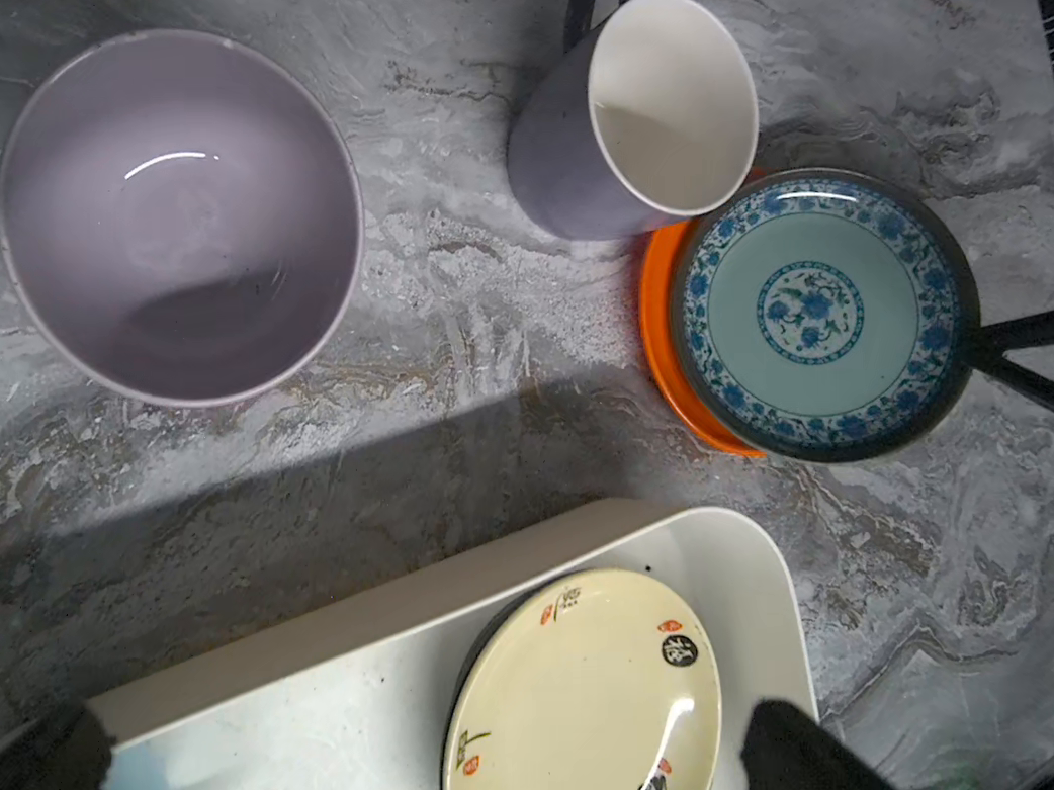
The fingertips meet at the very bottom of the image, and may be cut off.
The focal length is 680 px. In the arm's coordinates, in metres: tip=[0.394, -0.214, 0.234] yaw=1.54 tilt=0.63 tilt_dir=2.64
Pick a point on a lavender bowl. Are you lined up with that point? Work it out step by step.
Lavender bowl: pixel (176, 176)
Spot straight below the gripper: (262, 522)
Error right in the picture: about -0.039 m
Error up in the picture: about 0.133 m
Picture right, in the arm's axes = (cos(yaw), sin(yaw)) = (cos(1.54), sin(1.54)) = (0.031, 1.000)
Picture up, in the arm's axes = (-sin(yaw), cos(yaw)) = (-1.000, 0.031)
Move = error right * picture right + error up * picture up = -0.039 * (0.031, 1.000) + 0.133 * (-1.000, 0.031) = (-0.134, -0.035) m
New position = tip + move = (0.394, -0.214) + (-0.134, -0.035) = (0.260, -0.249) m
Distance to move = sqrt((-0.134)^2 + (-0.035)^2) = 0.138 m
Lined up (within 0.02 m)? 0.138 >= 0.02, so no
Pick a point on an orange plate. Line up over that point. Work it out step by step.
Orange plate: pixel (648, 281)
Spot straight below the gripper: (262, 522)
Error right in the picture: about 0.194 m
Error up in the picture: about 0.110 m
Picture right, in the arm's axes = (cos(yaw), sin(yaw)) = (cos(1.54), sin(1.54)) = (0.031, 1.000)
Picture up, in the arm's axes = (-sin(yaw), cos(yaw)) = (-1.000, 0.031)
Move = error right * picture right + error up * picture up = 0.194 * (0.031, 1.000) + 0.110 * (-1.000, 0.031) = (-0.104, 0.197) m
New position = tip + move = (0.394, -0.214) + (-0.104, 0.197) = (0.290, -0.017) m
Distance to move = sqrt((-0.104)^2 + 0.197^2) = 0.223 m
Lined up to begin with (within 0.02 m)? 0.223 >= 0.02, so no
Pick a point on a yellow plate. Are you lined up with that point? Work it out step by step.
Yellow plate: pixel (581, 750)
Spot straight below the gripper: (262, 522)
Error right in the picture: about 0.155 m
Error up in the picture: about -0.110 m
Picture right, in the arm's axes = (cos(yaw), sin(yaw)) = (cos(1.54), sin(1.54)) = (0.031, 1.000)
Picture up, in the arm's axes = (-sin(yaw), cos(yaw)) = (-1.000, 0.031)
Move = error right * picture right + error up * picture up = 0.155 * (0.031, 1.000) + (-0.110) * (-1.000, 0.031) = (0.115, 0.152) m
New position = tip + move = (0.394, -0.214) + (0.115, 0.152) = (0.509, -0.062) m
Distance to move = sqrt(0.115^2 + 0.152^2) = 0.191 m
Lined up (within 0.02 m)? 0.191 >= 0.02, so no
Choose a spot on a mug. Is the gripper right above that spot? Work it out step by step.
Mug: pixel (635, 134)
Spot straight below the gripper: (262, 522)
Error right in the picture: about 0.183 m
Error up in the picture: about 0.180 m
Picture right, in the arm's axes = (cos(yaw), sin(yaw)) = (cos(1.54), sin(1.54)) = (0.031, 1.000)
Picture up, in the arm's axes = (-sin(yaw), cos(yaw)) = (-1.000, 0.031)
Move = error right * picture right + error up * picture up = 0.183 * (0.031, 1.000) + 0.180 * (-1.000, 0.031) = (-0.174, 0.189) m
New position = tip + move = (0.394, -0.214) + (-0.174, 0.189) = (0.220, -0.025) m
Distance to move = sqrt((-0.174)^2 + 0.189^2) = 0.257 m
Lined up (within 0.02 m)? 0.257 >= 0.02, so no
